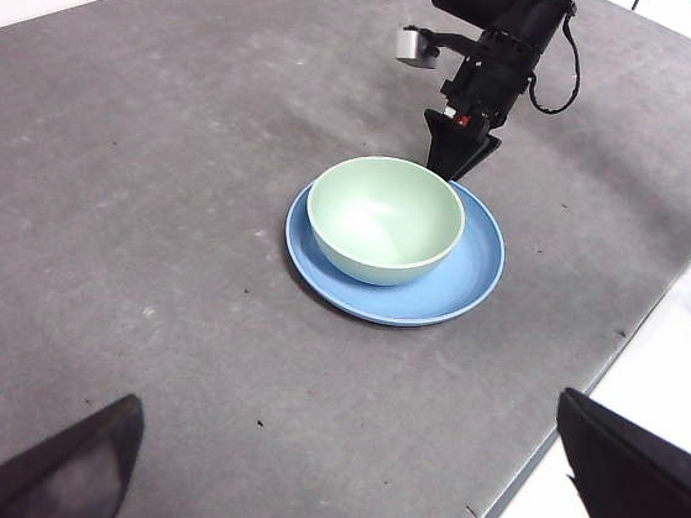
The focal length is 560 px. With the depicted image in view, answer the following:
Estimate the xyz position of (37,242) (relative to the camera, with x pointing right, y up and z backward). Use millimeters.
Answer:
(-269, 14, -498)

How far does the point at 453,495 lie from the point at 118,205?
39.0 cm

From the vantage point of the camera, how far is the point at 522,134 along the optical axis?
67.5 centimetres

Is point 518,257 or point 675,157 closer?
point 518,257

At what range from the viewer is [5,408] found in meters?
0.397

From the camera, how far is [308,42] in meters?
0.767

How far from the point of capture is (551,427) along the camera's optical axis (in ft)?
1.395

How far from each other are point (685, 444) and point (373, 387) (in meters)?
0.243

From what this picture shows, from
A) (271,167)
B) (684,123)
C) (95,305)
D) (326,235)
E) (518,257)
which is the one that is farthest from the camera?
(684,123)

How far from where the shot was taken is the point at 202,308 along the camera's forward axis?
18.43 inches

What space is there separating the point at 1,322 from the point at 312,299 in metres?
0.243

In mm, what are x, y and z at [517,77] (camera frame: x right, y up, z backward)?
(154, 163, -507)

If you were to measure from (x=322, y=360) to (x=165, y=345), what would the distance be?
123 mm

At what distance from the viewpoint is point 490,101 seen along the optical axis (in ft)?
1.701

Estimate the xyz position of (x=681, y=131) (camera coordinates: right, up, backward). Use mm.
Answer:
(423, 160, -709)

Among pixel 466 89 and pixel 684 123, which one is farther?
pixel 684 123

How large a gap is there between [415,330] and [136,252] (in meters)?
0.255

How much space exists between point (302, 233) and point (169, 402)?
0.189m

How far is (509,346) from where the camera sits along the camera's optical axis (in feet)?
1.546

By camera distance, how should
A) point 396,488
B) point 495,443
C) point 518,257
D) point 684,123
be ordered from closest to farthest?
1. point 396,488
2. point 495,443
3. point 518,257
4. point 684,123

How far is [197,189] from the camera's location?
22.09 inches

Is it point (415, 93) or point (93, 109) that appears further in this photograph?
point (415, 93)

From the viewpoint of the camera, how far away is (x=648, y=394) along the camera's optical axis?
0.452m
